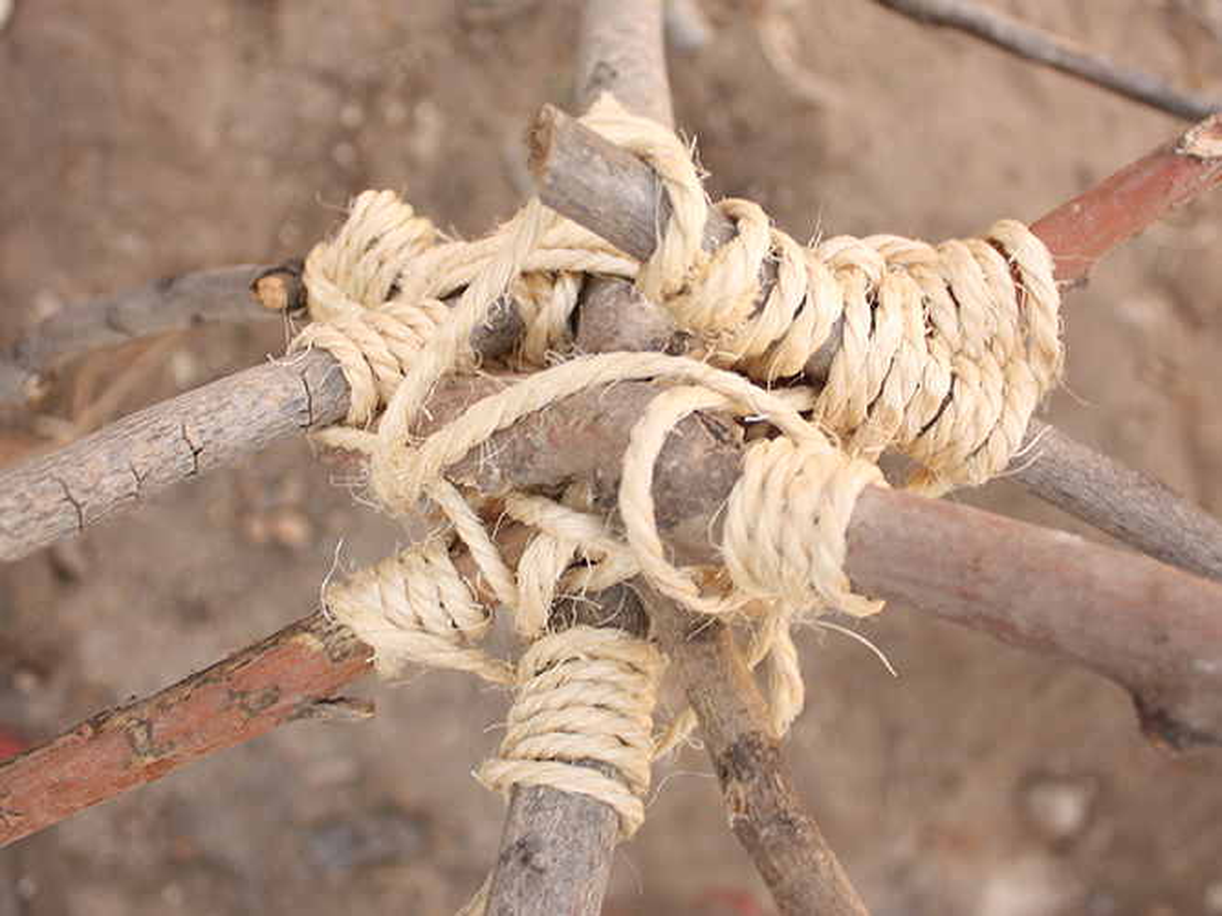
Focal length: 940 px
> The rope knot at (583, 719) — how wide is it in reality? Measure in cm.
3.5 centimetres
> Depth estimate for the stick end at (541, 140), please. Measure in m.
0.175 metres
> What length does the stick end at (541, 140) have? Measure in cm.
1.5 centimetres
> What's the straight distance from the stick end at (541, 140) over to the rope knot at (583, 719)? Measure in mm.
132 millimetres
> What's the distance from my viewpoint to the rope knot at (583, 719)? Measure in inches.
8.9 inches
